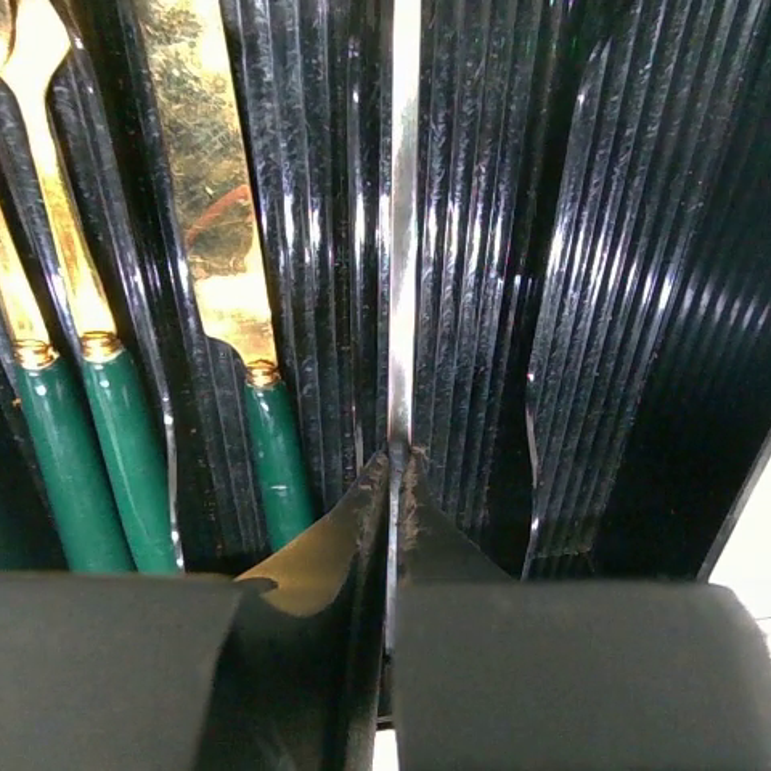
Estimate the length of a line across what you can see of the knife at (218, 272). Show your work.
Physical size ~ 1.6 cm
Edges: (192, 278), (263, 263)
Size in the image = sqrt((263 - 192)**2 + (278 - 263)**2) = 73 px
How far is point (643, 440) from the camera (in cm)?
18.5
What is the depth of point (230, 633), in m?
0.035
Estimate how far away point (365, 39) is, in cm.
11.6
